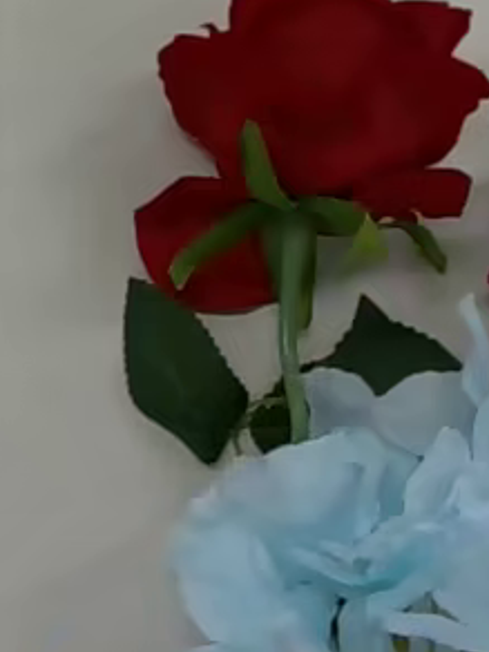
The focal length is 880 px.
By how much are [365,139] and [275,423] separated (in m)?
0.089

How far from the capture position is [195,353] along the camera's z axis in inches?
9.81

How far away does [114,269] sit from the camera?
259 millimetres

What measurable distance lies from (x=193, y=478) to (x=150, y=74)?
0.403ft

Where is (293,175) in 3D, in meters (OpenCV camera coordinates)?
(0.012, -0.039, 0.222)

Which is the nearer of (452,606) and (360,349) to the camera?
(452,606)

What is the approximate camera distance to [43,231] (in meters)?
0.254

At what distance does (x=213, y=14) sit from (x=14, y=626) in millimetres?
191

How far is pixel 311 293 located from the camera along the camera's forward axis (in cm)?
26.3

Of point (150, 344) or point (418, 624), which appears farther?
point (150, 344)

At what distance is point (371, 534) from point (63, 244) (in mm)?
122

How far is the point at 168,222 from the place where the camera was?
0.248 m

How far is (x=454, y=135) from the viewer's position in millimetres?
245

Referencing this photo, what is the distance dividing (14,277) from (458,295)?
0.138 m

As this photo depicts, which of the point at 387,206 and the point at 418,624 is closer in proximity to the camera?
the point at 418,624

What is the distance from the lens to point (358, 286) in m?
0.277

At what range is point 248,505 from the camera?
0.652 ft

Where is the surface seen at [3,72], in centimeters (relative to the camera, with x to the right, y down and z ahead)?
(-7.3, -7.7, 25.4)

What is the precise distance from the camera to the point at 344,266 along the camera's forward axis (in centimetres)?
27.6

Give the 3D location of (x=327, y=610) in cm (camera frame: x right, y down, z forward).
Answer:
(1.7, 5.9, 19.3)

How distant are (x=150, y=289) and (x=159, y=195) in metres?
0.029
